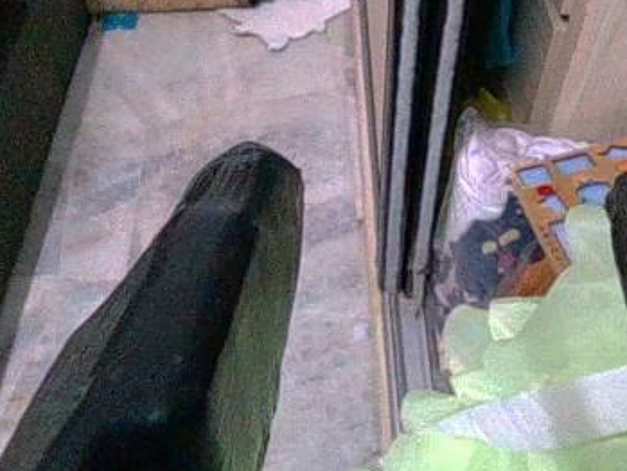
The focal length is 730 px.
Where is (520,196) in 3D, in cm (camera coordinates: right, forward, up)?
(17.3, 60.4, 3.2)

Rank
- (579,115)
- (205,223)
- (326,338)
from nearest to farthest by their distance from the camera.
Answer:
1. (205,223)
2. (579,115)
3. (326,338)

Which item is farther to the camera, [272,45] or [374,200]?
[272,45]

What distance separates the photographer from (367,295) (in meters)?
0.988

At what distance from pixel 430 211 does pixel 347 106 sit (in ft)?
1.596

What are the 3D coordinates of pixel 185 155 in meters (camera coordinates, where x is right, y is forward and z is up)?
(-0.192, 1.147, 0.124)

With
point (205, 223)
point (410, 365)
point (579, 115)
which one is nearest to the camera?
point (205, 223)

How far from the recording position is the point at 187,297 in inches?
2.70

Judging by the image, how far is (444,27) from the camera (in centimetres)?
56.0

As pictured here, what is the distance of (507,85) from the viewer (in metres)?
0.780

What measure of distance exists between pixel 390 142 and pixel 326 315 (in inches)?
13.52

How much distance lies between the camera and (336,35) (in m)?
1.299

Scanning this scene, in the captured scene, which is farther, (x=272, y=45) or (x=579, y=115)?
(x=272, y=45)

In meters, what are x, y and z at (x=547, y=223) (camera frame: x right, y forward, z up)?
(0.183, 0.566, 0.009)

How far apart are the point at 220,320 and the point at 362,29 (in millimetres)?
1170

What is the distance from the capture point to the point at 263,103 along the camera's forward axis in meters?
1.206

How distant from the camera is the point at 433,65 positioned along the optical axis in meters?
0.596

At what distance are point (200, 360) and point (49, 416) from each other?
13 millimetres

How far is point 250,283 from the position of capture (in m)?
0.074

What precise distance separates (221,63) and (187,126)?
6.01 inches

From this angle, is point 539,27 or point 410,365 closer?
point 539,27

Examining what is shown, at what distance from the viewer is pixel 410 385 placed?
2.731 ft
